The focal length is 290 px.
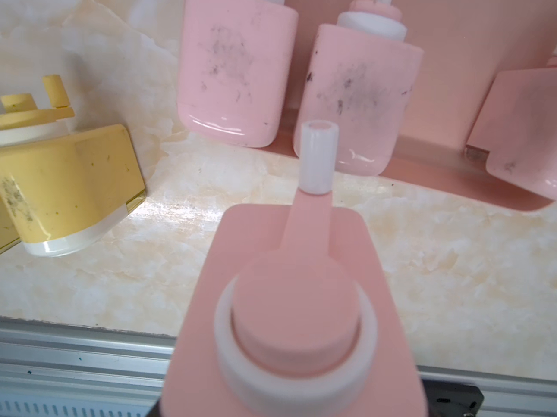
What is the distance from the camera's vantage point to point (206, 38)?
13.6cm

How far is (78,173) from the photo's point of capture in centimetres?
17.4

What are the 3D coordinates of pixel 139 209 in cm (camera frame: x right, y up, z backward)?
(-12.0, -0.1, -25.5)

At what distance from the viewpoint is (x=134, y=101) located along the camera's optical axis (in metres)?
0.224

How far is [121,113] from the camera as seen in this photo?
0.748 ft

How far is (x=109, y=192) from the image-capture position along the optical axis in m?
0.198

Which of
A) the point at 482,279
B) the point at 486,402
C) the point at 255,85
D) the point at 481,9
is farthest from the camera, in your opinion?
the point at 486,402

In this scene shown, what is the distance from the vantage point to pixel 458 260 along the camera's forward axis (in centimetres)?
26.4

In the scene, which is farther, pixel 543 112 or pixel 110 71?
pixel 110 71

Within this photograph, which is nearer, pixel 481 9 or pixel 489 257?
pixel 481 9

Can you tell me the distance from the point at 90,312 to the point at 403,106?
33.0 centimetres

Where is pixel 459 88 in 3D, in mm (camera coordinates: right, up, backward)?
(134, 83, -211)

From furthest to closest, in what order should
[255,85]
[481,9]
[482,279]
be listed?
[482,279] → [481,9] → [255,85]

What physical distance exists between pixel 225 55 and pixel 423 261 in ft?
0.767

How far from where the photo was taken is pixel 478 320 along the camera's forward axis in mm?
288

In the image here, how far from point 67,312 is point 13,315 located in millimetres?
58

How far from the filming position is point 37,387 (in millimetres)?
339

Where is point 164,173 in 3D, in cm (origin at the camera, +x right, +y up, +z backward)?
(-9.4, 2.7, -24.3)

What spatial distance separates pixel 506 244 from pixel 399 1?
213 mm

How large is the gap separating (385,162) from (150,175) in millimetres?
187

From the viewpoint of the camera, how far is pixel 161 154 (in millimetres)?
238

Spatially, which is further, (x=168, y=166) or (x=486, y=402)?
(x=486, y=402)

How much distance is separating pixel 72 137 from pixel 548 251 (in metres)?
0.386
